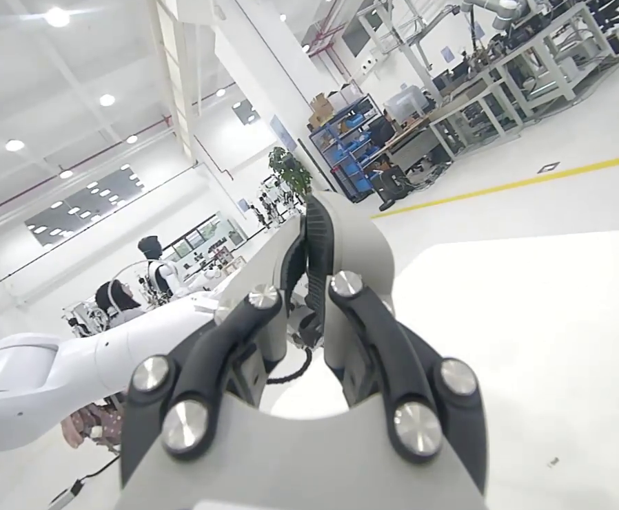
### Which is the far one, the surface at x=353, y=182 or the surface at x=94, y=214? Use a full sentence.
Looking at the surface at x=353, y=182 and the surface at x=94, y=214, the one further back is the surface at x=94, y=214.

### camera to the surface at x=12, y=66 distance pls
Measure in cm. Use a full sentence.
As far as I can tell, the surface at x=12, y=66 is 374 centimeters from the camera.

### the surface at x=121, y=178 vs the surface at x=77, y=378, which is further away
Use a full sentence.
Between the surface at x=121, y=178 and the surface at x=77, y=378, the more distant from the lens is the surface at x=121, y=178.

